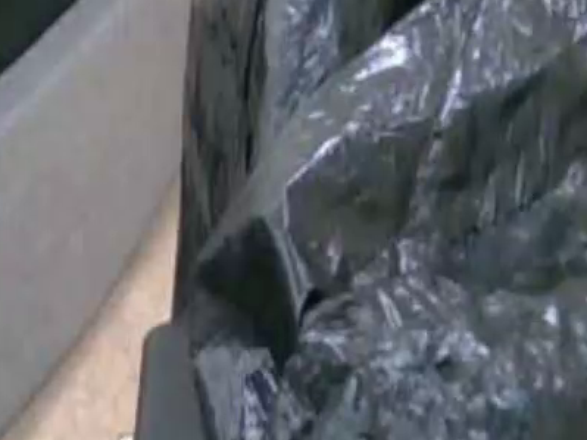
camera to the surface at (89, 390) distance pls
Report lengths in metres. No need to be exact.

Looks like 0.58 m.

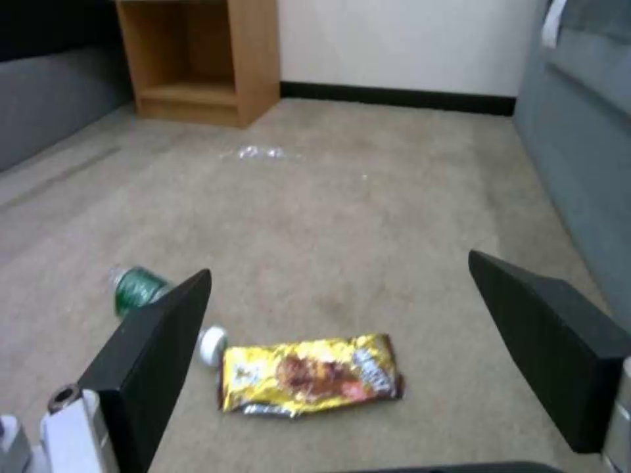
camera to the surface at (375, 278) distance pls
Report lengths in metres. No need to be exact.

Looks like 0.50 m.

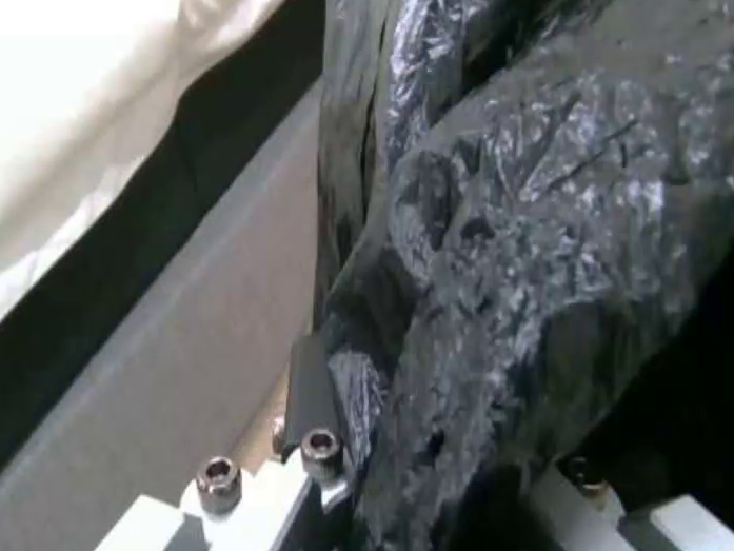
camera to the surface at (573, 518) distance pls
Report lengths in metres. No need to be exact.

Looks like 0.08 m.

